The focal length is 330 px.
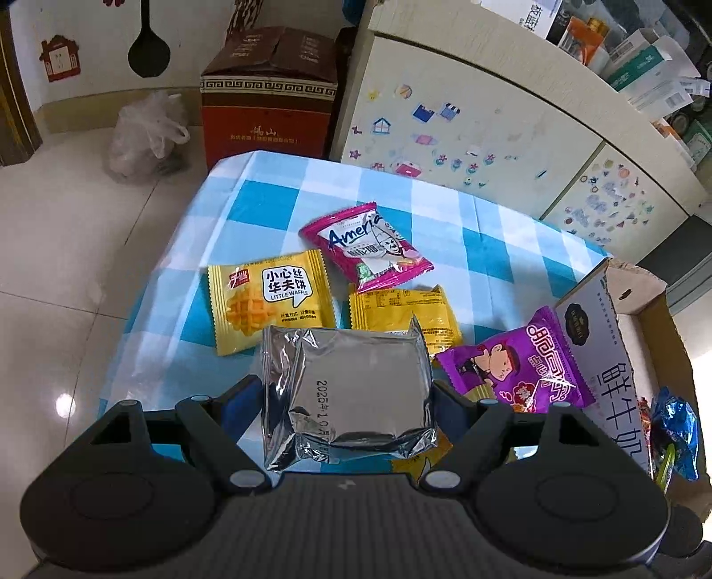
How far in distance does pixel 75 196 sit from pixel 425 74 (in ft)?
2.486

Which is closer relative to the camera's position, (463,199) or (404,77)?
(404,77)

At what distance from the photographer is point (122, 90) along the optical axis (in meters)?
0.588

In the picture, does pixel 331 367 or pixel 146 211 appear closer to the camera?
pixel 331 367

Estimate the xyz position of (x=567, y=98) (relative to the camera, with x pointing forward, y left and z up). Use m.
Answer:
(0.213, -0.208, 0.193)

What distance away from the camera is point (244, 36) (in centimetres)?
44.3

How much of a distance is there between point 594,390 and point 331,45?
0.669 metres

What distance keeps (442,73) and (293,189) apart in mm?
172

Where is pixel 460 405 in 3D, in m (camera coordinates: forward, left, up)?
(0.110, -0.041, -0.036)

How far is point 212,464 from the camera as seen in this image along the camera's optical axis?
0.210 ft

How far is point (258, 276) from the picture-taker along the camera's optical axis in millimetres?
224

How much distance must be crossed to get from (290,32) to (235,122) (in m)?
0.250

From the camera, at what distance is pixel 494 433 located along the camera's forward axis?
0.252 feet

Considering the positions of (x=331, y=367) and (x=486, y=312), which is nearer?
(x=331, y=367)

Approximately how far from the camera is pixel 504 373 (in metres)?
0.207

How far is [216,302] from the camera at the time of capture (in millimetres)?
216

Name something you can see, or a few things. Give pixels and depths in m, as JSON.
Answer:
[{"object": "purple packet", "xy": [519, 363], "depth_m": 0.209}, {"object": "table", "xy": [249, 201], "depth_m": 0.271}, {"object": "cardboard box", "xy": [601, 338], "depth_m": 0.220}, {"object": "pink packet", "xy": [366, 248], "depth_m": 0.249}]

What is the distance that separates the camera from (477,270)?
0.935 feet
